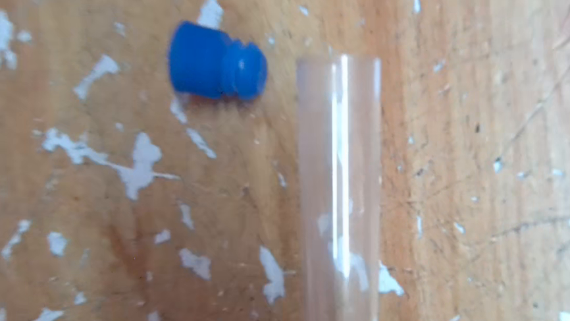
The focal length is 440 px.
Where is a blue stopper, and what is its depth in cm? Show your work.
Location: (218, 68)
Opposite edges: (169, 53), (266, 75)
Span in pixels = √((266 - 169)² + (75 - 53)²) = 99 px
Actual span ≈ 2.3 cm
Depth = focal length · actual span / span in pixels = 440 · 2.3 / 99 = 10.2 cm
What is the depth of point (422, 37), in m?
0.109
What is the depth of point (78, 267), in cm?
12.9
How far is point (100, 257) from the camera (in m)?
0.127
